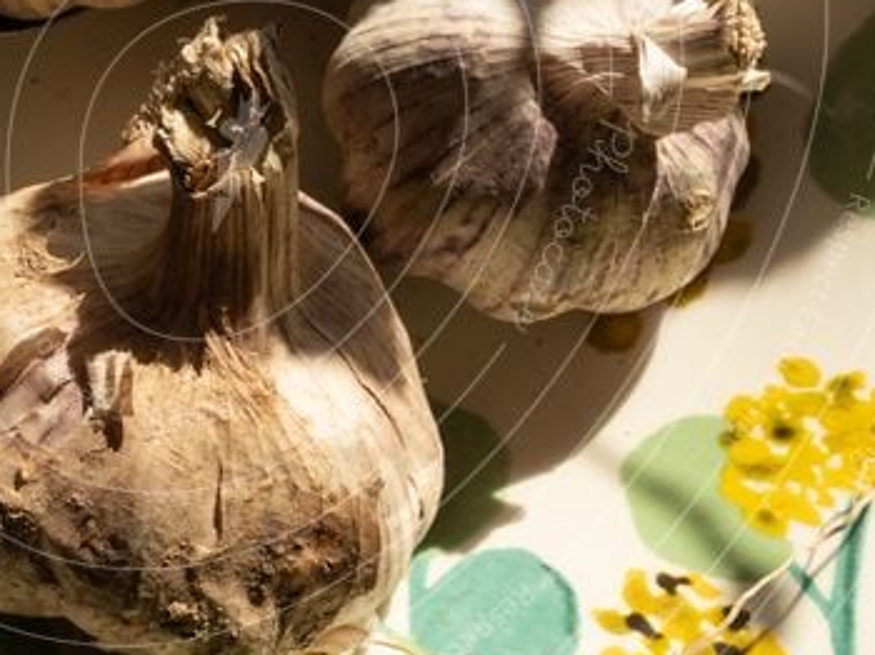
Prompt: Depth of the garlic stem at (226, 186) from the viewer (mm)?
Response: 325 millimetres.

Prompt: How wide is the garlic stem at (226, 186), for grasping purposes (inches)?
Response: My estimate is 0.5 inches.

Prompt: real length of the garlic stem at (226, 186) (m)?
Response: around 0.031 metres

